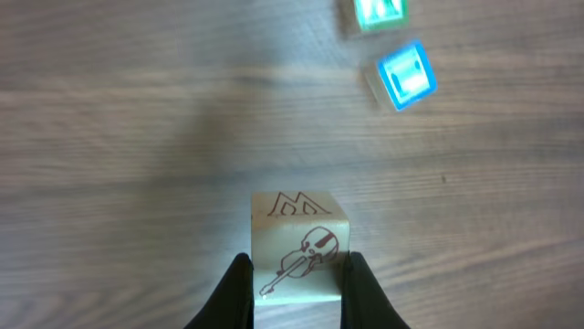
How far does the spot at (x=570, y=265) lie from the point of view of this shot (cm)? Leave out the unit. 27.4
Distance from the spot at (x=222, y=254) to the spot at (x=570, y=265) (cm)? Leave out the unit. 31.8
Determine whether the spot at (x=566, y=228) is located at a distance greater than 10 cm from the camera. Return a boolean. true
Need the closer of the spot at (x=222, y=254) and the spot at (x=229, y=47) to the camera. spot at (x=229, y=47)
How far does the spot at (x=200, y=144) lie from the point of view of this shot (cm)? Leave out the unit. 21.2
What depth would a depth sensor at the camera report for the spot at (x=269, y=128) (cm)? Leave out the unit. 21.4
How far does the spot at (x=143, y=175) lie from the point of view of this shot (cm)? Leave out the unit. 21.5
